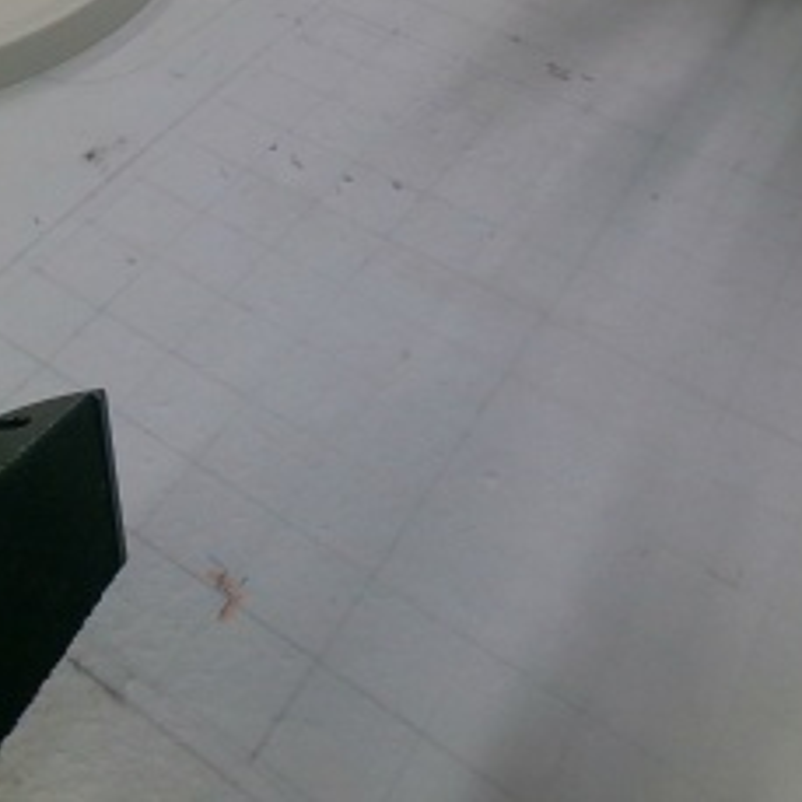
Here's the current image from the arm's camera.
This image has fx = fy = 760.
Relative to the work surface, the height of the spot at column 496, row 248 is zero centimetres.
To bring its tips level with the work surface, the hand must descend five centimetres.
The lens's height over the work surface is fifteen centimetres.
